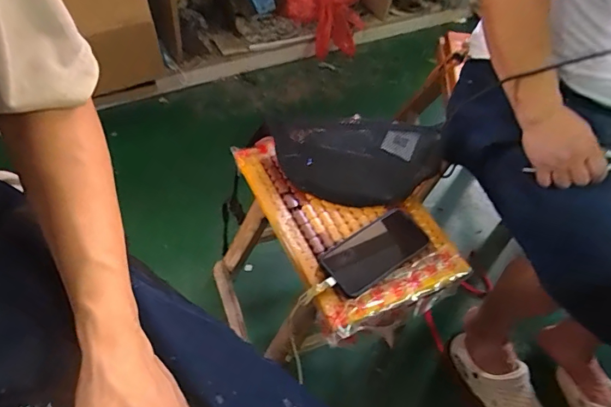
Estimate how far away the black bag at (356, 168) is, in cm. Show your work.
Endpoints: (278, 165), (442, 155)
True size ≈ 26.9 cm
Apparent size = √((442 - 278)² + (165 - 155)²) = 164 px
Focal length ≈ 430 px
Distance from the camera = focal length × true size / apparent size = 430 × 26.9 / 164 = 70.5 cm
